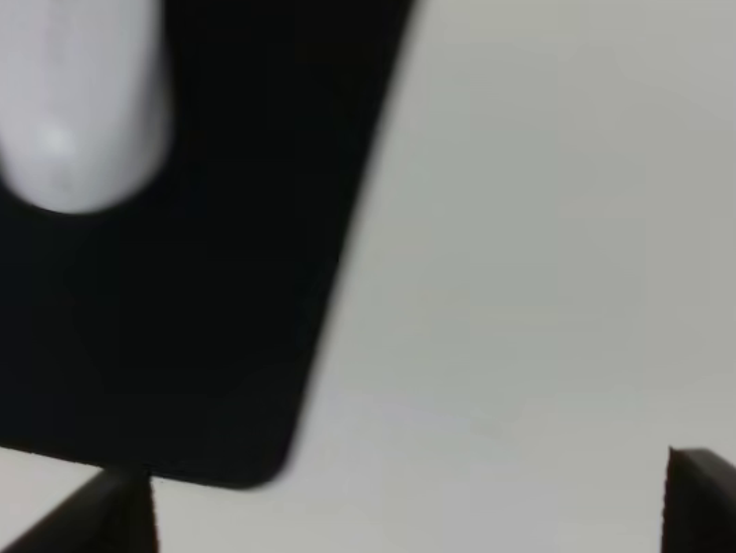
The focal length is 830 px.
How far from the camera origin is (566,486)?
327mm

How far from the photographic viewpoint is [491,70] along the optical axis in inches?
12.89

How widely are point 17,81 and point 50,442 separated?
0.132 meters

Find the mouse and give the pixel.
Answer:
(69, 77)

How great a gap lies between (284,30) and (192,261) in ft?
0.311

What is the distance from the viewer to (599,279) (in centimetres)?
32.8

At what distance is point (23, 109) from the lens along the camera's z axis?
288 mm

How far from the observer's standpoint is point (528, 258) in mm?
327

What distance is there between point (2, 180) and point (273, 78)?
0.108m

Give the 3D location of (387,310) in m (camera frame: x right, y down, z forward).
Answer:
(0.007, 0.013, 0.325)

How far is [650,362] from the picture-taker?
1.077 feet

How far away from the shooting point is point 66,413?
320 mm

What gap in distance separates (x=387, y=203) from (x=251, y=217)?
0.173ft

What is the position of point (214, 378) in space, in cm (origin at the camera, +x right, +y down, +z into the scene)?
(-5.9, 3.9, 32.2)

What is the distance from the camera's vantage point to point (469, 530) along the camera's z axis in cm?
32.5
